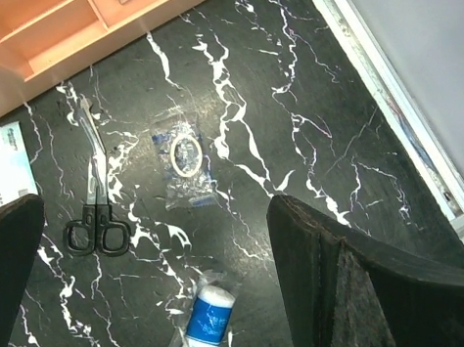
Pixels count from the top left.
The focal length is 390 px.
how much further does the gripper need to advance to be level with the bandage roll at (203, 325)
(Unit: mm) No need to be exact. 13 mm
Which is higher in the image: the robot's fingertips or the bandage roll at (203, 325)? the robot's fingertips
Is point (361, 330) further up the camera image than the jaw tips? no
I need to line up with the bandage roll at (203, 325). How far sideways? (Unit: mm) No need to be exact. 31 mm to the right
